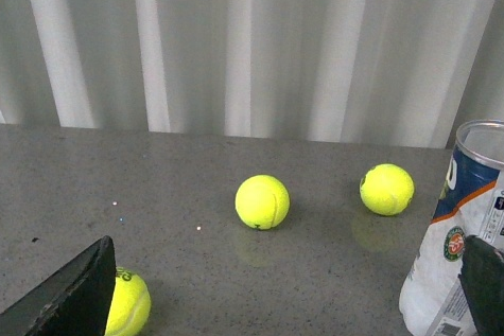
<question>Please estimate how far the ball @ (261, 201) lies ahead of the gripper tips along its pointing axis. Round it.</question>
<answer>34 centimeters</answer>
